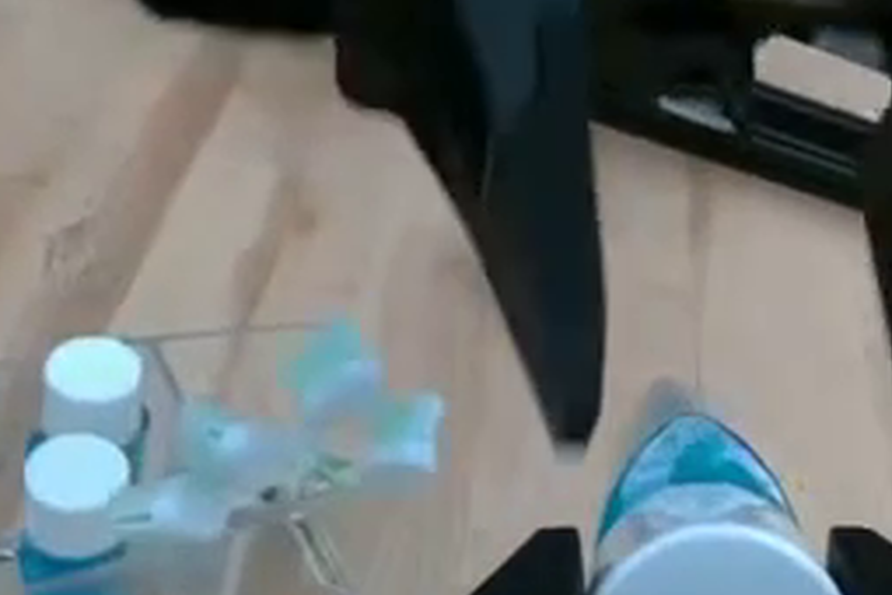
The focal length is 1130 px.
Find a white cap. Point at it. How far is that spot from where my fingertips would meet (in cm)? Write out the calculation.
Where the fingertips would meet: at (697, 571), depth ≈ 10.9 cm
White cap: at (75, 467), depth ≈ 25.5 cm
Ahead = object depth - fingertip depth = 25.5 - 10.9 = 14.6 cm
Right of the fingertips ≈ -12.7 cm
Down from the fingertips ≈ 0.1 cm
Straight-line distance = sqrt(ahead^2 + right^2 + down^2) = sqrt(14.6^2 + (-12.7)^2 + 0.1^2) = 19.4 cm
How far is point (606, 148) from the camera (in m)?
0.600
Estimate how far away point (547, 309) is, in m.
0.121
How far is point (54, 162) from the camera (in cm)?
45.3
